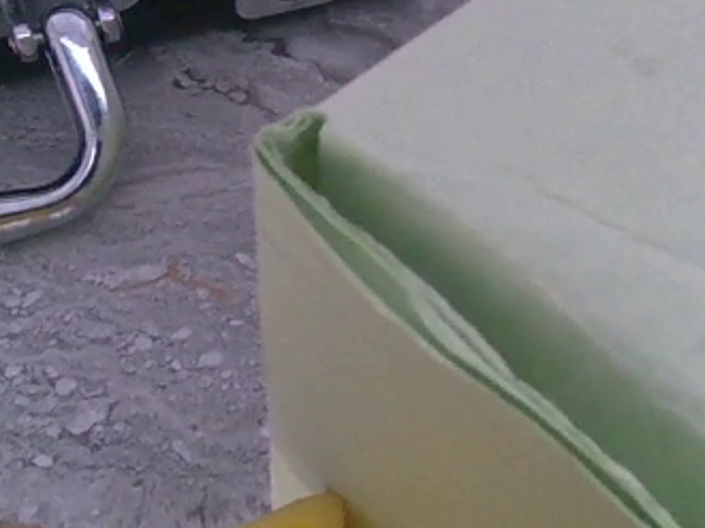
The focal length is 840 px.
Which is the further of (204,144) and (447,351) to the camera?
(204,144)

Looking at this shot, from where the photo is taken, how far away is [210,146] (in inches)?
7.28

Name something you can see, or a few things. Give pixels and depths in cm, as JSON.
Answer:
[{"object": "paper box", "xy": [688, 140], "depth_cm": 6.3}]

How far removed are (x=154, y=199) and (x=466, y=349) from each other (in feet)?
0.414

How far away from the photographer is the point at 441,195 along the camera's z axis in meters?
0.062

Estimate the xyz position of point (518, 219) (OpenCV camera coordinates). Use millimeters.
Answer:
(12, -3, 60)

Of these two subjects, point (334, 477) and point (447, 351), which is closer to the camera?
point (447, 351)

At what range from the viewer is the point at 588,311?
5.6 centimetres

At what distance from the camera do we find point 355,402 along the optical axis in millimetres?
76

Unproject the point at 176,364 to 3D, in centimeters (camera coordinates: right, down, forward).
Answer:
(-3.1, 1.8, 15.5)

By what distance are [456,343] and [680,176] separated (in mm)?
21

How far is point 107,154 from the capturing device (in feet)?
0.541

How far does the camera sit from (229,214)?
0.574 feet

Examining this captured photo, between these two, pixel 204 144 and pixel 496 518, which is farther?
pixel 204 144

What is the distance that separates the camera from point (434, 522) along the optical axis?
0.246 ft

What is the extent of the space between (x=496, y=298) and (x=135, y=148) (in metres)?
0.138

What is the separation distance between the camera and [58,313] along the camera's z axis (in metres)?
0.159
